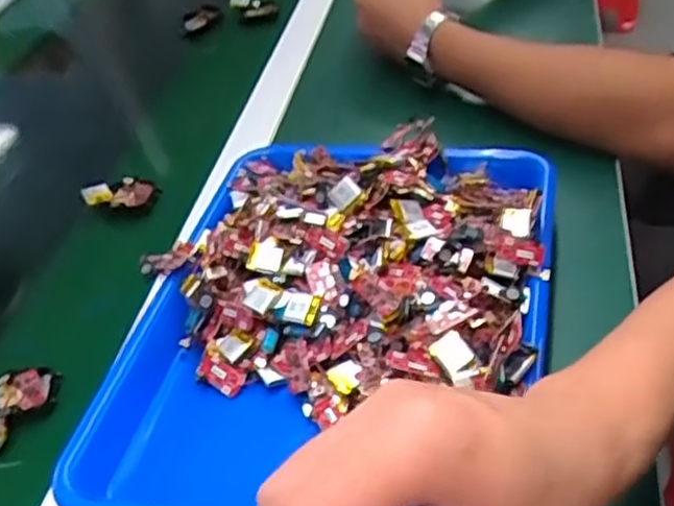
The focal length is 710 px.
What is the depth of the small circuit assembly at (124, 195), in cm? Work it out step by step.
Opposite edges: (80, 190), (158, 194)
Actual size: about 6.5 cm
Size in pixels = sqrt((158 - 80)^2 + (194 - 190)^2) = 78 px
Depth = focal length * actual size / size in pixels = 710 * 6.5 / 78 = 59.2 cm
